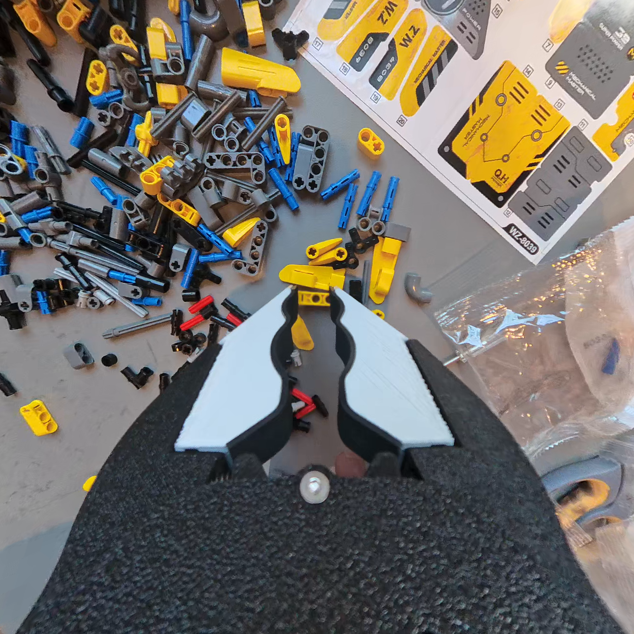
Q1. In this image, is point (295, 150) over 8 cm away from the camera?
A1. Yes.

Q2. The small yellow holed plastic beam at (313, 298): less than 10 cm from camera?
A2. No.

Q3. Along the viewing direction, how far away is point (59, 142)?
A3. Its depth is about 14.2 cm.

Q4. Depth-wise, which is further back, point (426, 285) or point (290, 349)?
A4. Point (426, 285) is the more distant one.

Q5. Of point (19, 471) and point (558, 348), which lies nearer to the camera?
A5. The closer one is point (558, 348).

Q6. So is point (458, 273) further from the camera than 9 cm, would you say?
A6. Yes.

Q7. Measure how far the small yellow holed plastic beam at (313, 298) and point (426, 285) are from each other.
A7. Somewhere around 7.1 cm.

